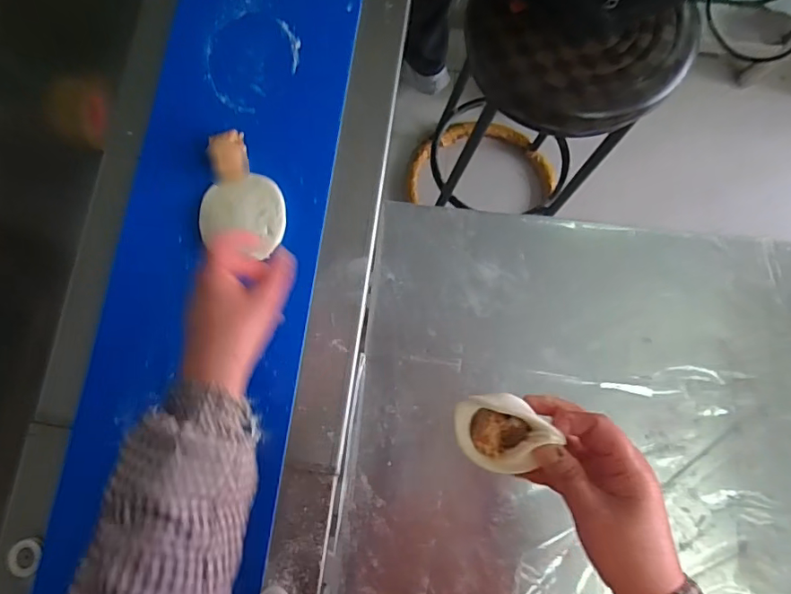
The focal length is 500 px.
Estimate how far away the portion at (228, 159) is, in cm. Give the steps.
Edges: (223, 132), (234, 180)
Real size ~ 5.0 cm
Apparent size = sqrt((234 - 223)**2 + (180 - 132)**2) = 49 px
Depth = focal length * real size / apparent size = 500 * 5.0 / 49 = 51.0 cm
